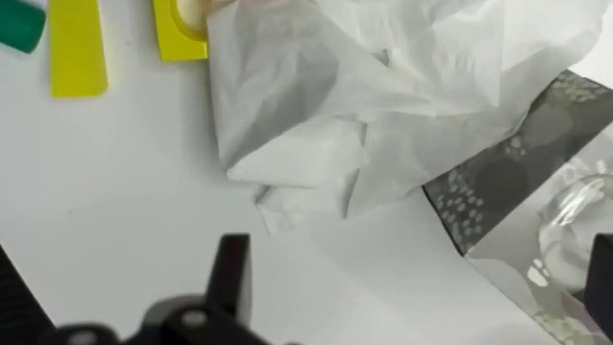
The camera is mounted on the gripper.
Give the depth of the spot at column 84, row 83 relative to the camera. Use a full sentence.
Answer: The z-distance from the camera to the spot at column 84, row 83 is 386 millimeters.
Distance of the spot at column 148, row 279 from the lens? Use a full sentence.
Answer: The range from the camera to the spot at column 148, row 279 is 458 millimeters.
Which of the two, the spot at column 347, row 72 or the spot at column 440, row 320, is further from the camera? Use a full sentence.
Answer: From the camera's viewpoint, the farther of the spot at column 347, row 72 and the spot at column 440, row 320 is the spot at column 440, row 320.
